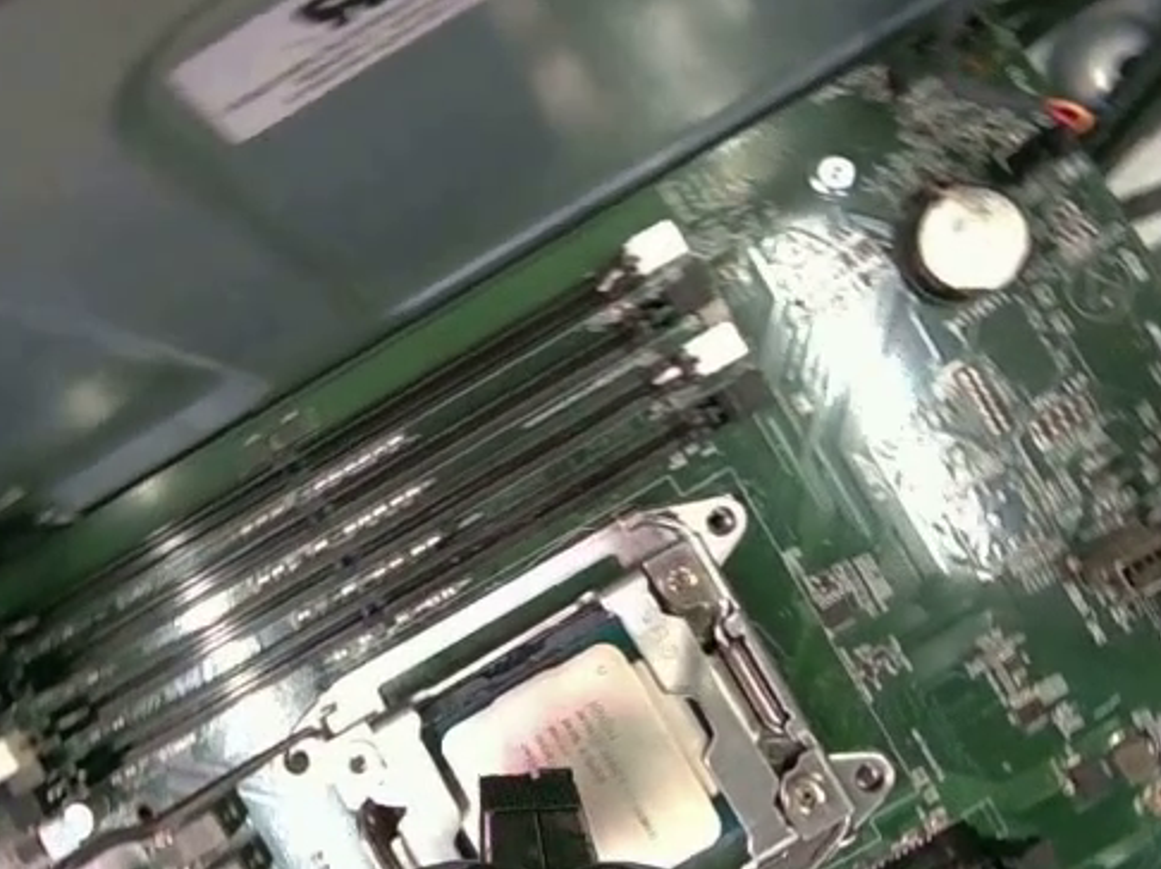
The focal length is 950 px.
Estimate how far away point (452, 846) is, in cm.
17.5
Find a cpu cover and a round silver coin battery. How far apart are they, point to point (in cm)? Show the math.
Cpu cover: at (748, 681), depth ≈ 17.4 cm
Round silver coin battery: at (971, 230), depth ≈ 17.4 cm
Difference in the image plane ≈ 9.3 cm
Depth difference = 17.4 - 17.4 = 0.0 cm
Distance = sqrt(difference in the image plane^2 + depth difference^2) = sqrt(9.3^2 + 0.0^2) = 9.3 cm
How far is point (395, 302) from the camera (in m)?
0.172
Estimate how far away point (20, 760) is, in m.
0.169
